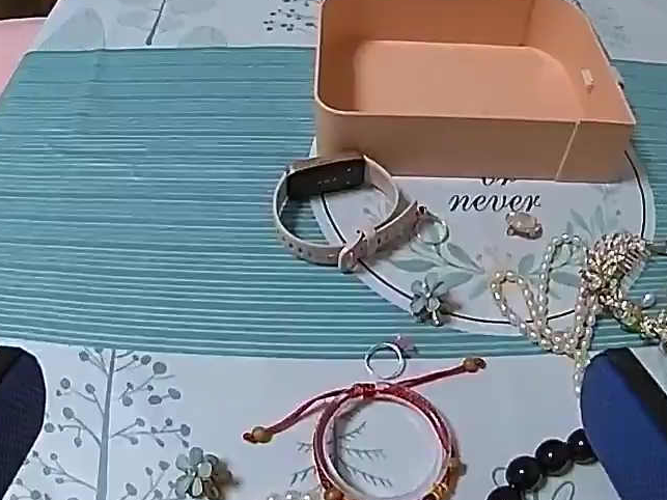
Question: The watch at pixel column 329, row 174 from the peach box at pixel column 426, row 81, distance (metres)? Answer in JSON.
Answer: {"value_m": 0.115}

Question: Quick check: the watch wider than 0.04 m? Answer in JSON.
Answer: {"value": true}

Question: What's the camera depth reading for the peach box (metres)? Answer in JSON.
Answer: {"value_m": 0.410}

